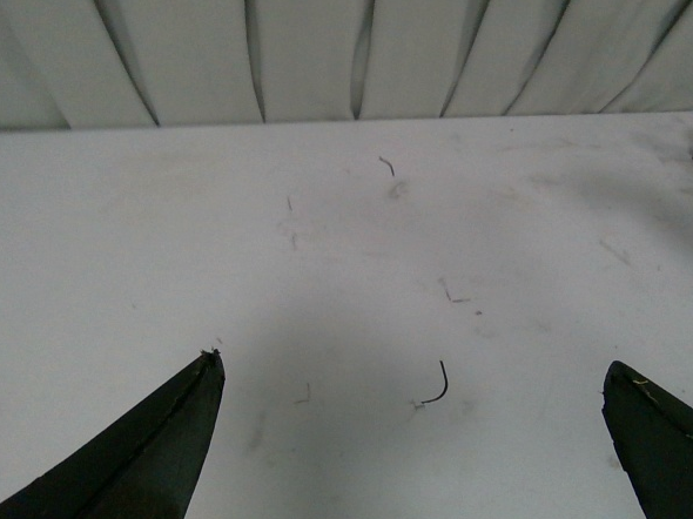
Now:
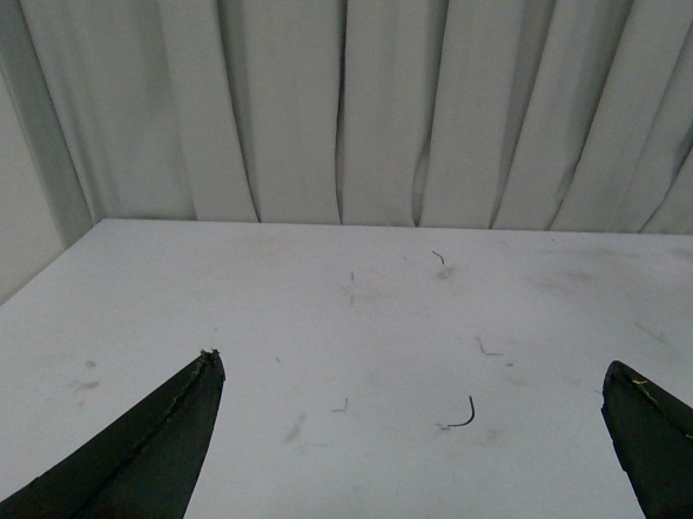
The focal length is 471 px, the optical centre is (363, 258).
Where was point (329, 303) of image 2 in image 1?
[267, 248]
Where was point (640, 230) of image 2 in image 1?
[602, 110]
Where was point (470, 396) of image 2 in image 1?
[441, 360]
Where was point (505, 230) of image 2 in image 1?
[458, 119]
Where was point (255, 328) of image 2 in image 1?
[182, 296]
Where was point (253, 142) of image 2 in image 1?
[127, 26]
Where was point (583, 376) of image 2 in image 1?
[552, 317]
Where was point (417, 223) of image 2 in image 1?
[357, 115]
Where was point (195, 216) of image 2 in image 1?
[66, 124]
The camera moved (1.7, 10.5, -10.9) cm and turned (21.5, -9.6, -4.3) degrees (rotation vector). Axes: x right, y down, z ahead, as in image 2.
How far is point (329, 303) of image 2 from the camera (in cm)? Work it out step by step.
Same point in image 1: (267, 248)
Lens distortion: small
Without the rotation = (267, 248) rotated by (-21.5, 9.6, 4.3) degrees = (339, 426)
Parallax in y = 426 - 303 = 123 px
Pixels from centre = 426 - 258 = 168 px
Depth = (focal length · move down - pixels from centre · move ahead) / parallax = (471 · 10.5 - 168 · (-10.9)) / 123 = (4945.5 - (-1831.2)) / 123 = 6776.7 / 123 = 55.1 cm
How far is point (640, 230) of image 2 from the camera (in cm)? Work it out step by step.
Same point in image 1: (602, 110)
Lens distortion: small
Without the rotation = (602, 110) rotated by (-21.5, 9.6, 4.3) degrees = (704, 308)
Parallax in y = 308 - 230 = 78 px
Pixels from centre = 308 - 258 = 50 px
Depth = (focal length · move down - pixels from centre · move ahead) / parallax = (471 · 10.5 - 50 · (-10.9)) / 78 = (4945.5 - (-545)) / 78 = 5490.5 / 78 = 70.4 cm
